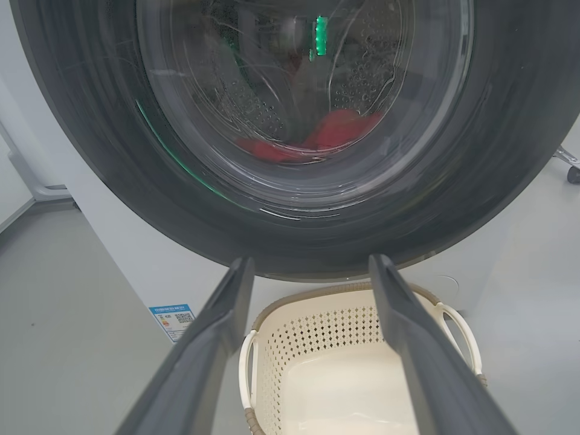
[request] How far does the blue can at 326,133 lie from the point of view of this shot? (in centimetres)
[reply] Not in the image
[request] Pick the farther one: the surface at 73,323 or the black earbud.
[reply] Can't see any black earbud
